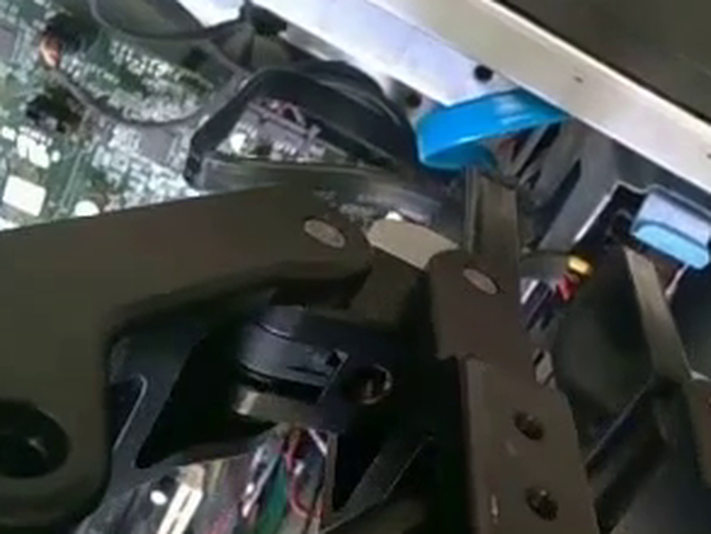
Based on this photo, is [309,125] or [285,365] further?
[309,125]

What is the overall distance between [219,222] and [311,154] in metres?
0.238

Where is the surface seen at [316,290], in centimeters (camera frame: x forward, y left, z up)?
(11.7, 0.4, -0.3)

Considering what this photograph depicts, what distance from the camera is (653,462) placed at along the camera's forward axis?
11.9 cm

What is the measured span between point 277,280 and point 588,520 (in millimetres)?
45

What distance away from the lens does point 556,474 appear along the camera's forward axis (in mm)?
89

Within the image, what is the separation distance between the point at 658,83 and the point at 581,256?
0.157 feet

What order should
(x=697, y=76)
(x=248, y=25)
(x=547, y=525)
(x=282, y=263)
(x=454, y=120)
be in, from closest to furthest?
1. (x=547, y=525)
2. (x=282, y=263)
3. (x=697, y=76)
4. (x=454, y=120)
5. (x=248, y=25)

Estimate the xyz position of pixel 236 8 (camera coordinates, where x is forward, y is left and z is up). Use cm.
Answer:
(33.9, 3.9, 8.8)

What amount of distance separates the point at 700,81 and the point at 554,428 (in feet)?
0.292

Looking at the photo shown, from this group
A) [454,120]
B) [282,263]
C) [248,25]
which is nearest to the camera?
[282,263]

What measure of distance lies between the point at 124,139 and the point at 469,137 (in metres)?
0.205

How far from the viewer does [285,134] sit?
345 mm

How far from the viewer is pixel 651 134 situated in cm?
16.7

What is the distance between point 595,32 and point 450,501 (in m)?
0.100

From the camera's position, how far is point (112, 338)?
90mm

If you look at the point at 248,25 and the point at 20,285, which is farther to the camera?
the point at 248,25

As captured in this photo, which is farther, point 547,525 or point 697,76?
point 697,76

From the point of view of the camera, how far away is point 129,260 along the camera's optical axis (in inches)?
3.98

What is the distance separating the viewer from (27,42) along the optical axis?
351 mm

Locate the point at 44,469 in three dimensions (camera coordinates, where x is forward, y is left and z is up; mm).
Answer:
(76, 23, -15)

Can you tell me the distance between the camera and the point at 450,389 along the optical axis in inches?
3.90

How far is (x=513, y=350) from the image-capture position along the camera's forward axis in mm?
112
